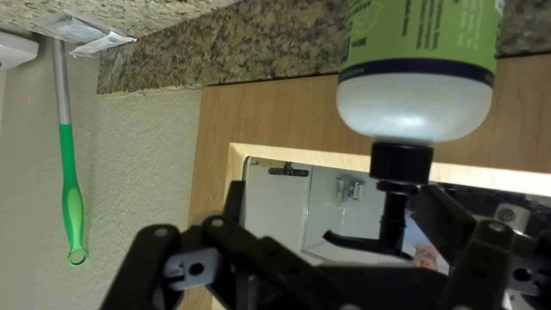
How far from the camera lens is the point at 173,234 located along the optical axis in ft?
0.346

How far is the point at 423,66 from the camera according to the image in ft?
0.403

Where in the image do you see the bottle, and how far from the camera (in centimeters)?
(420,39), 12.2 centimeters

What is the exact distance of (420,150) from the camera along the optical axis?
14.2 centimetres

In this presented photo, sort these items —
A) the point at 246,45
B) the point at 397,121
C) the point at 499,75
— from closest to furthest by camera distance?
the point at 397,121, the point at 499,75, the point at 246,45

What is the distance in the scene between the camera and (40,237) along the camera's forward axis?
786 mm

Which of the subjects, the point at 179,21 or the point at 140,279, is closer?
the point at 140,279

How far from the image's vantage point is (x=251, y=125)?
0.905 feet

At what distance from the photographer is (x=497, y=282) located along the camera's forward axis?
0.081m

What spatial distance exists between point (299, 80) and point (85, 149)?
1.687 feet

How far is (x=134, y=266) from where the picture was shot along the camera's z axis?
0.297 feet

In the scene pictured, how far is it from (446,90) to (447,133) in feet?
0.066

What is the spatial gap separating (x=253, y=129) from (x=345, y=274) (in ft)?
0.640

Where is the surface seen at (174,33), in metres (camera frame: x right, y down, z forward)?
(-0.118, -0.144, 0.370)

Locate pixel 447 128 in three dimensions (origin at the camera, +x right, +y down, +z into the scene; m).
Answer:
(0.072, -0.012, 0.132)

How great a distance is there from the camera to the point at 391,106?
132mm

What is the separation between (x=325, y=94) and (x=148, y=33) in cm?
29.6

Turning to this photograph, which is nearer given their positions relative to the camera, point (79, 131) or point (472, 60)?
point (472, 60)
